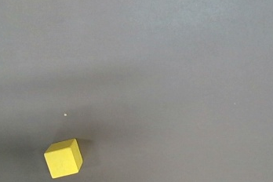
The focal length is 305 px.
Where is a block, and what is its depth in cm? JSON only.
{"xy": [63, 157], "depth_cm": 51.8}
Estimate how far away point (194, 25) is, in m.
0.521
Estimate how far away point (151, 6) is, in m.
0.515
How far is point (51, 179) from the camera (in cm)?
58.2
